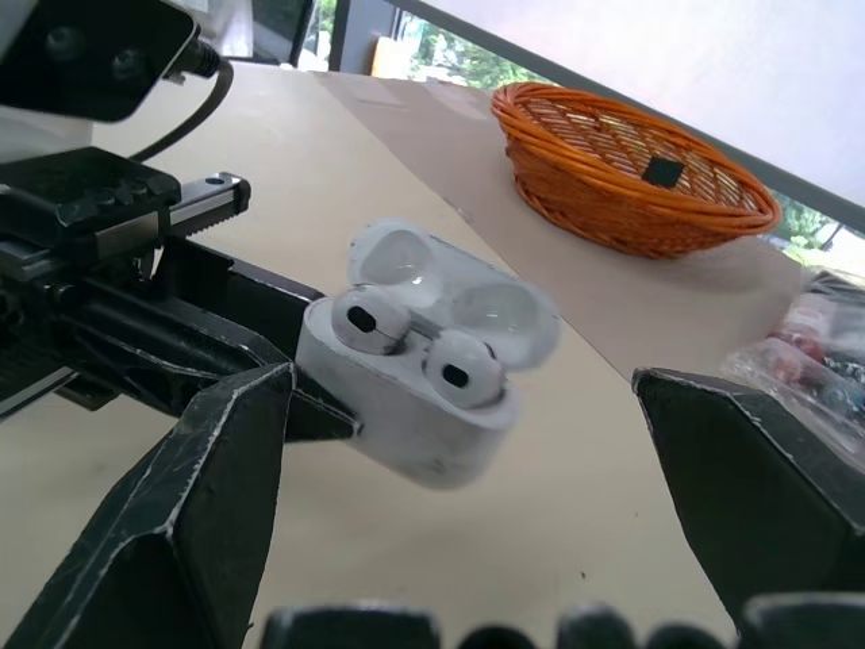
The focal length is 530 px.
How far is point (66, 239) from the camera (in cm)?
11.0
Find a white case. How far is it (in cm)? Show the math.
Pixel: (407, 413)
Endpoints: (363, 451), (471, 255)
Span in pixels = √((471 − 363)² + (451 − 255)²) = 224 px
Physical span ≈ 5.1 cm
Distance from the camera = focal length × physical span / span in pixels = 530 × 5.1 / 224 = 12.1 cm
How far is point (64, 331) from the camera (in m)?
0.115
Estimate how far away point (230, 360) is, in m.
0.112
